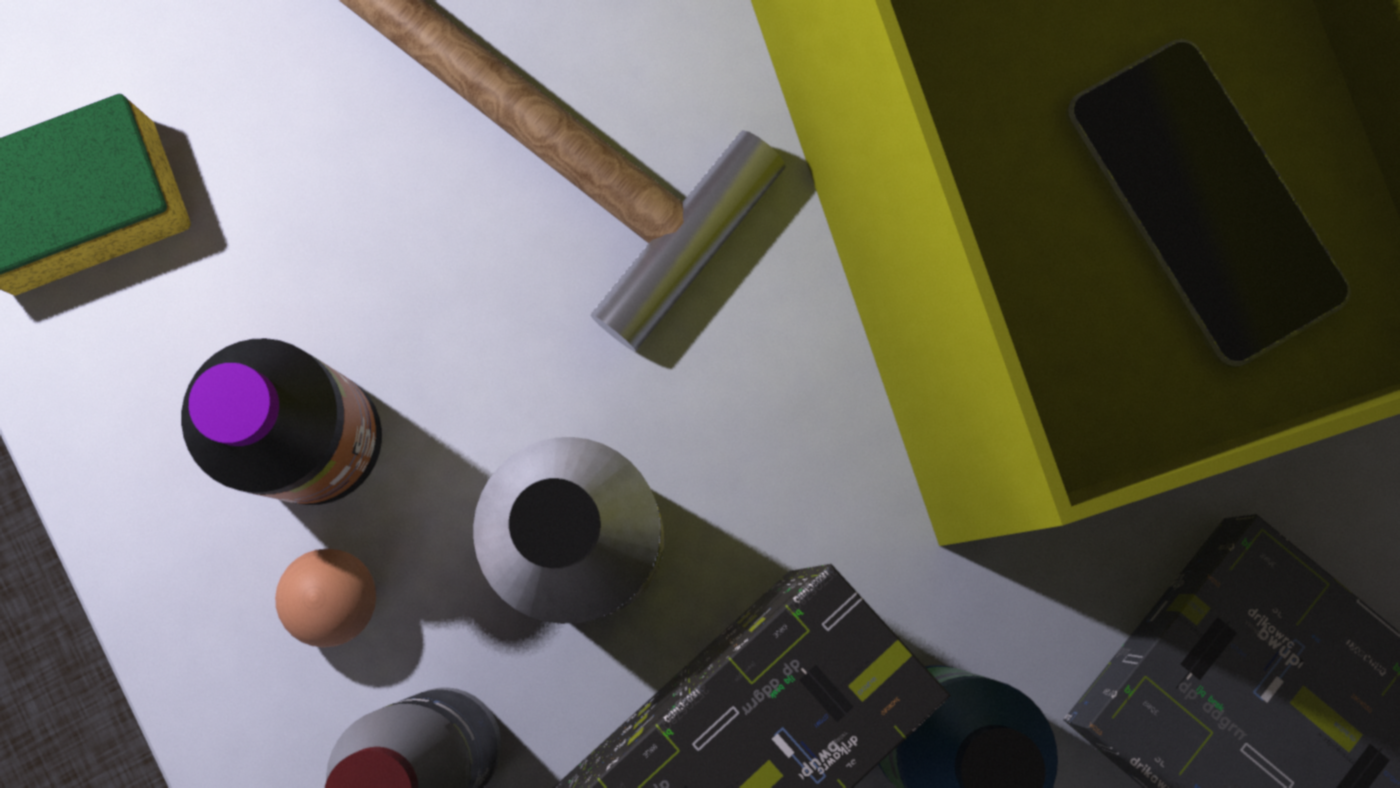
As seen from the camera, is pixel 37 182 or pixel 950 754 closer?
pixel 950 754

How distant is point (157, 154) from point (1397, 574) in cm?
59.7

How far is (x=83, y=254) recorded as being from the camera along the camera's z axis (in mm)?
661

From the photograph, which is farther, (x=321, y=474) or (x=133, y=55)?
(x=133, y=55)

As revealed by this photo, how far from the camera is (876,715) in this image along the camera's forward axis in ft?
1.539

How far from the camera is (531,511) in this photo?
488 mm

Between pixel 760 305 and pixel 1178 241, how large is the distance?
195 mm

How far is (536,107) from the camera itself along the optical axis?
0.667 m

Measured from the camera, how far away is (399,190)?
2.256 feet

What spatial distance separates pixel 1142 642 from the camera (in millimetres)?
640

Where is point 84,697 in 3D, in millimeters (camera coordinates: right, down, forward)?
(-623, 307, 1486)

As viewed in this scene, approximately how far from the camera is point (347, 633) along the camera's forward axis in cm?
63.0

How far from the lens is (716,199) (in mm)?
662

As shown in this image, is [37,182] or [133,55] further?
[133,55]

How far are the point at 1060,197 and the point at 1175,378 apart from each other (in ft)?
0.326

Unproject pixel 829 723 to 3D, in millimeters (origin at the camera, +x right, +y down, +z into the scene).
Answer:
(41, 105, 469)

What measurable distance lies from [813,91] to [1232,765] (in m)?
0.334
